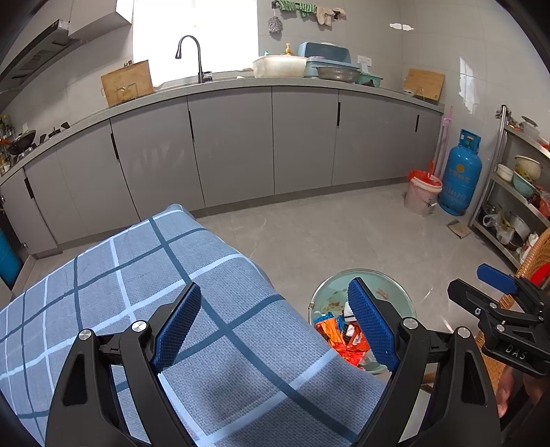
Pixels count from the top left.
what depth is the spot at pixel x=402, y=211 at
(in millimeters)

Approx. 1289 mm

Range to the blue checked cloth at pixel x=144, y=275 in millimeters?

Approx. 294 mm

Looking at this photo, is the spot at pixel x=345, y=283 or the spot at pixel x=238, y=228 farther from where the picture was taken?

The spot at pixel x=238, y=228

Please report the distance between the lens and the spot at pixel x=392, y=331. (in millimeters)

Approx. 66 mm

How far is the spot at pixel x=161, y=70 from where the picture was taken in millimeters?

Approx. 1061 mm

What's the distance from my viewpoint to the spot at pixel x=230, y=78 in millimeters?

Approx. 1232 mm

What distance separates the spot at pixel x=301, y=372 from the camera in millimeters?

Approx. 185 mm

